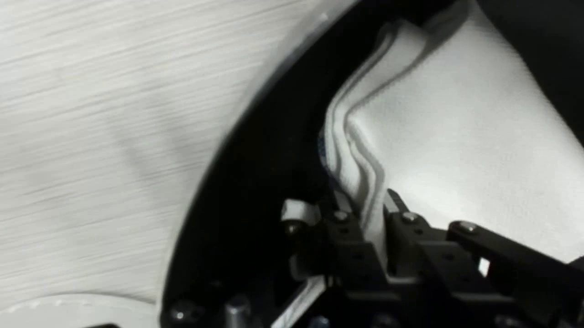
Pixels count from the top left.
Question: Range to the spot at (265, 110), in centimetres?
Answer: approximately 17.6 centimetres

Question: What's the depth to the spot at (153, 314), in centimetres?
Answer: approximately 22.3 centimetres

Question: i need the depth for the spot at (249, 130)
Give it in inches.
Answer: approximately 7.1 inches

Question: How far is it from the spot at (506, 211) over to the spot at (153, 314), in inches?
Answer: approximately 9.0 inches

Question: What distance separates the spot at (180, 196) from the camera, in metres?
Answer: approximately 0.189 metres

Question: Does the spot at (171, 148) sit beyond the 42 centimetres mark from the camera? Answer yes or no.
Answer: no

